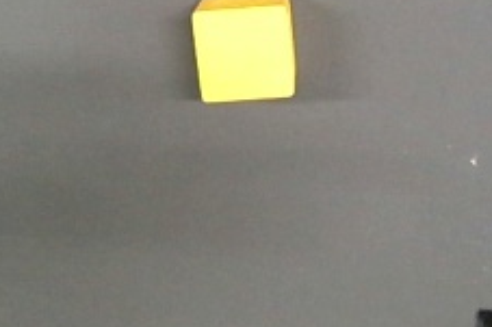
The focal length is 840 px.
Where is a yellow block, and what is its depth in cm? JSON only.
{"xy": [246, 42], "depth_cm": 43.7}
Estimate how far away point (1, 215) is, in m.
0.522
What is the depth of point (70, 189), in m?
0.515
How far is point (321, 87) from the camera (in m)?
0.494
